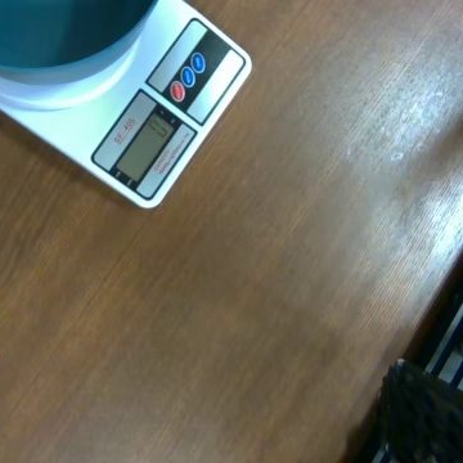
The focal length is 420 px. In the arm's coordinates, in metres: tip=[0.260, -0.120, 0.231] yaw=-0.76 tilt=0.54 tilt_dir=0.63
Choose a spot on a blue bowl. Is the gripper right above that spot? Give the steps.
Blue bowl: pixel (18, 36)
Spot straight below the gripper: (161, 295)
Gap right in the image ≈ -0.104 m
Gap up in the image ≈ 0.184 m
Image right, in the arm's axes = (cos(yaw), sin(yaw)) = (cos(-0.76), sin(-0.76)) = (0.725, -0.689)
Image up, in the arm's axes = (-sin(yaw), cos(yaw)) = (0.689, 0.725)
Move = gap right · image right + gap up · image up = -0.104 · (0.725, -0.689) + 0.184 · (0.689, 0.725) = (0.051, 0.205) m
New position = tip + move = (0.260, -0.120) + (0.051, 0.205) = (0.311, 0.085) m
Length of the move = √(0.051² + 0.205²) = 0.211 m
Lined up (within 0.02 m)? 0.211 ≥ 0.02, so no
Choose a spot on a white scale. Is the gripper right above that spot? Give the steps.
White scale: pixel (126, 120)
Spot straight below the gripper: (161, 295)
Gap right in the image ≈ -0.029 m
Gap up in the image ≈ 0.134 m
Image right, in the arm's axes = (cos(yaw), sin(yaw)) = (cos(-0.76), sin(-0.76)) = (0.725, -0.689)
Image up, in the arm's axes = (-sin(yaw), cos(yaw)) = (0.689, 0.725)
Move = gap right · image right + gap up · image up = -0.029 · (0.725, -0.689) + 0.134 · (0.689, 0.725) = (0.071, 0.117) m
New position = tip + move = (0.260, -0.120) + (0.071, 0.117) = (0.331, -0.003) m
Length of the move = √(0.071² + 0.117²) = 0.137 m
Lined up (within 0.02 m)? 0.137 ≥ 0.02, so no
